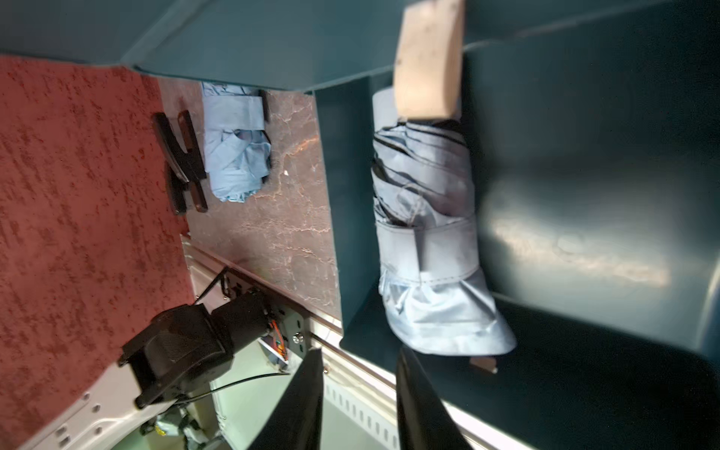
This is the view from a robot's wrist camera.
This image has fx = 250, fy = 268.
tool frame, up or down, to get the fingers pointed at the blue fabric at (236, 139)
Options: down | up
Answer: up
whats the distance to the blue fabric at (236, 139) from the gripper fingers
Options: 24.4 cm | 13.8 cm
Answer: 24.4 cm
